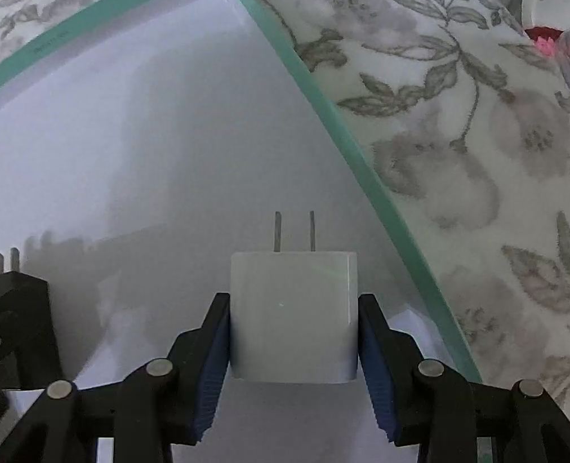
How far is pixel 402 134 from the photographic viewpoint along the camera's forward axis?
0.511 feet

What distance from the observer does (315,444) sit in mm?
120

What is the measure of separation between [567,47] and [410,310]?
9.79 inches

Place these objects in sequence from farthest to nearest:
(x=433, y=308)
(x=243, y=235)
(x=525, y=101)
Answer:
(x=525, y=101)
(x=243, y=235)
(x=433, y=308)

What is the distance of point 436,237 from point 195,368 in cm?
11.4

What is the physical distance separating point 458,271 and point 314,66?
0.409ft

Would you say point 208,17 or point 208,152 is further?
point 208,17

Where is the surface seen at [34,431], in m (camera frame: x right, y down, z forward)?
(-0.054, 0.044, 0.050)

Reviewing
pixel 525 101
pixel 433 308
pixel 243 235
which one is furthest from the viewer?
pixel 525 101

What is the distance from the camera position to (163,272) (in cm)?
13.7

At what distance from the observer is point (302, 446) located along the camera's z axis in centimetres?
11.9

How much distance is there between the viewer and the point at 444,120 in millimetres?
158

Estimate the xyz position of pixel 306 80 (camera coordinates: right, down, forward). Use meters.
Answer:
(0.009, -0.062, 0.132)

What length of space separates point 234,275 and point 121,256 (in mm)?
64

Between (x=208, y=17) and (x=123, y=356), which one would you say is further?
(x=208, y=17)

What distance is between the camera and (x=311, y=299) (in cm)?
10.2

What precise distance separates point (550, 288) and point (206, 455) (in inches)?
6.91

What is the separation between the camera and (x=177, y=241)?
141 mm

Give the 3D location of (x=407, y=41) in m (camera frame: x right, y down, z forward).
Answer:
(0.072, -0.110, 0.172)

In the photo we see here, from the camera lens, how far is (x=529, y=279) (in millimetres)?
136

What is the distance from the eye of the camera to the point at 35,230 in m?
0.143

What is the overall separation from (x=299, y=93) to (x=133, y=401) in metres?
0.146

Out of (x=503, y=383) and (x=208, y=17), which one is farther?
(x=208, y=17)
